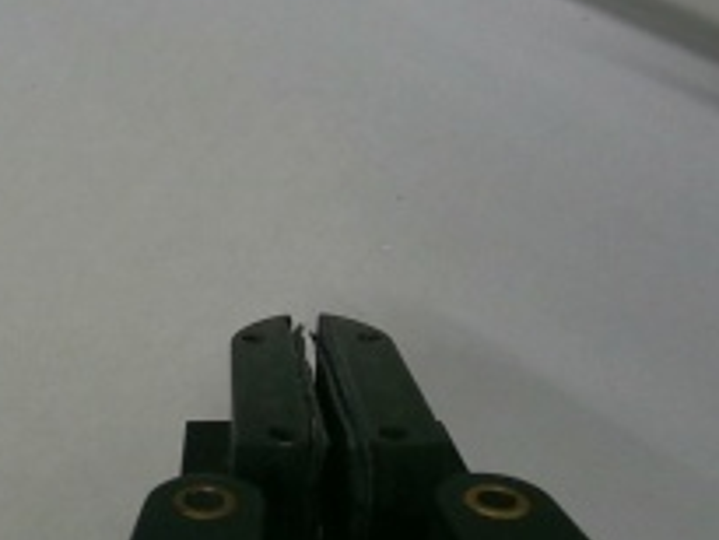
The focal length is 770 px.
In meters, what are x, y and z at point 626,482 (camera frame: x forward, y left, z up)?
(0.109, -0.036, -0.029)

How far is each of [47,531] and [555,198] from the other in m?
0.098

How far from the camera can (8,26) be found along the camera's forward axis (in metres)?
0.168

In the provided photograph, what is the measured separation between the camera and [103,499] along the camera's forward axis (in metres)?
0.112

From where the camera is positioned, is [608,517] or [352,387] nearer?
[352,387]

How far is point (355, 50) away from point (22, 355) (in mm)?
86

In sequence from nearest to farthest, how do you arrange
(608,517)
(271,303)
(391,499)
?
1. (391,499)
2. (608,517)
3. (271,303)

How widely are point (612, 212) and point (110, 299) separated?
85 mm

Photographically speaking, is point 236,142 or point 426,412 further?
point 236,142

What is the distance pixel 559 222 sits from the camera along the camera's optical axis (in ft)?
0.429

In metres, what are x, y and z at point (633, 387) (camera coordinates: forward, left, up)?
(0.116, -0.039, -0.017)

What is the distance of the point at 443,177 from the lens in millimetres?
137

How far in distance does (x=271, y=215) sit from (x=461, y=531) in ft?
0.267

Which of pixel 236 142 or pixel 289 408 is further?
pixel 236 142

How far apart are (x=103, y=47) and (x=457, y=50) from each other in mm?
74

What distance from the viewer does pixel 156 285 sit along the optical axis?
0.428ft

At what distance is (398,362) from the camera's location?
0.090 m

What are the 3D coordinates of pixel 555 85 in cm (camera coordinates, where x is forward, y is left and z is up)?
(14.5, -3.4, 3.2)

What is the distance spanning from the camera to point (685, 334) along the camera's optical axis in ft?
0.392

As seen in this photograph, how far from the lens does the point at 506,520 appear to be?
0.067m

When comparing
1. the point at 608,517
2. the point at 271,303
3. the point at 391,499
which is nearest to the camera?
the point at 391,499

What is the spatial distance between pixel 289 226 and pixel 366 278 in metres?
0.017

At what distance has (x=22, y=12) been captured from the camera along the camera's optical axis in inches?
6.71
